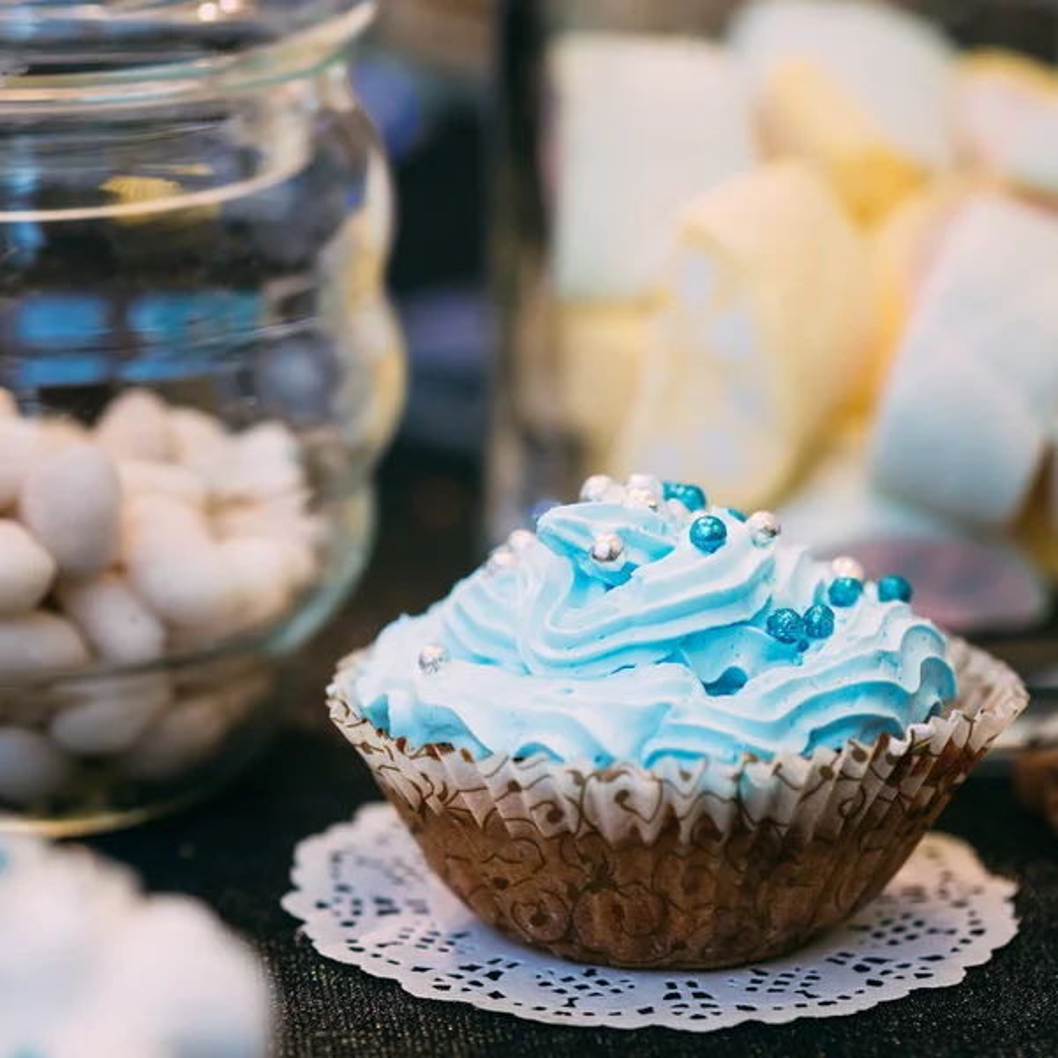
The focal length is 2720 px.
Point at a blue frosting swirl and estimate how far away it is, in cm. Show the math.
Position in the image: (649, 648)
Opposite edges: (353, 669), (940, 648)
Size in pixels = sqrt((940 - 353)^2 + (669 - 648)^2) = 587 px
Real size: about 7.0 cm
Distance = focal length * real size / size in pixels = 2720 * 7.0 / 587 = 32.4 cm
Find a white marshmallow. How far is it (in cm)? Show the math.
Position in the image: (637, 154)
Opposite edges: (588, 298), (672, 41)
Size in pixels = sqrt((672 - 588)^2 + (298 - 41)^2) = 270 px
Real size: about 4.8 cm
Distance = focal length * real size / size in pixels = 2720 * 4.8 / 270 = 48.4 cm
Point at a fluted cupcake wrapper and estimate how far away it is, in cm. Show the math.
Position in the image: (681, 831)
Opposite edges: (427, 857), (940, 810)
Size in pixels = sqrt((940 - 427)^2 + (857 - 810)^2) = 515 px
Real size: about 6.1 cm
Distance = focal length * real size / size in pixels = 2720 * 6.1 / 515 = 32.2 cm
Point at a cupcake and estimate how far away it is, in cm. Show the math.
Position in the image: (669, 730)
Opposite edges: (335, 720), (997, 730)
Size in pixels = sqrt((997 - 335)^2 + (730 - 720)^2) = 662 px
Real size: about 7.9 cm
Distance = focal length * real size / size in pixels = 2720 * 7.9 / 662 = 32.5 cm
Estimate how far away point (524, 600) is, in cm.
33.3
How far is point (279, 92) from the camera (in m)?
0.385
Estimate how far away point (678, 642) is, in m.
0.323
